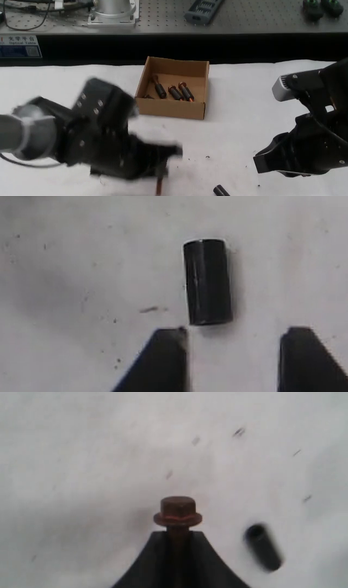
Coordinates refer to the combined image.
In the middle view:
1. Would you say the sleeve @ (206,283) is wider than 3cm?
no
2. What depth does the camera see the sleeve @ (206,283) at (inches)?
9.7in
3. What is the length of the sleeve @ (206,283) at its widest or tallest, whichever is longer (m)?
0.035m
